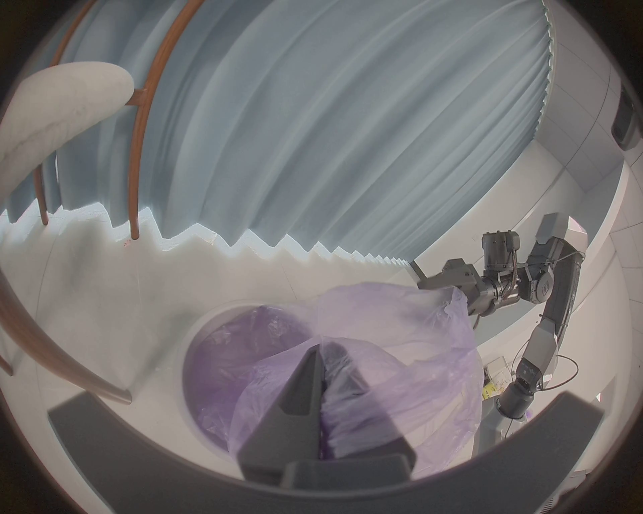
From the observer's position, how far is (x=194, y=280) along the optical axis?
0.422m

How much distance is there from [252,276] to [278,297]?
0.386 ft

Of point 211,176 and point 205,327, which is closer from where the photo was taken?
point 205,327

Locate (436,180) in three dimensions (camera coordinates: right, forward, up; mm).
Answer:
(706, 884, 474)

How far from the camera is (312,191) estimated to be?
548 mm

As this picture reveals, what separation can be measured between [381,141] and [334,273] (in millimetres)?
654

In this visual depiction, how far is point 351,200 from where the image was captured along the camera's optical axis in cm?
68.0

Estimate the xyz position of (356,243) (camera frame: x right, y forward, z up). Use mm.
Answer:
(230, 1106, 90)

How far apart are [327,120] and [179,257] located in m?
0.599

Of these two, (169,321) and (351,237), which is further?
(351,237)

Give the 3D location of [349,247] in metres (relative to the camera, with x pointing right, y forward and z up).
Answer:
(0.180, 1.111, 0.066)

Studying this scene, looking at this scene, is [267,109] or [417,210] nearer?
[267,109]

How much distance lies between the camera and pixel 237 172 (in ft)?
1.382

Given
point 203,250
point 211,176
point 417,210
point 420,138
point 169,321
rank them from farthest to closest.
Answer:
1. point 417,210
2. point 420,138
3. point 203,250
4. point 211,176
5. point 169,321

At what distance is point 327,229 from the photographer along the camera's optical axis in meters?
0.760

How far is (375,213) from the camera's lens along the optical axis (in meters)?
0.916

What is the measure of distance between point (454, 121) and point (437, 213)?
88.6cm

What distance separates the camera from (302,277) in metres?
0.743

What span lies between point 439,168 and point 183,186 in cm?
115.0

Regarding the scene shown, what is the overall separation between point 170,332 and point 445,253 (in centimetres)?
266.2

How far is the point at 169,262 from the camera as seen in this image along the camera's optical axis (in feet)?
1.300

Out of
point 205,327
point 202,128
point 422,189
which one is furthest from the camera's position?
point 422,189

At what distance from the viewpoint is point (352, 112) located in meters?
0.405
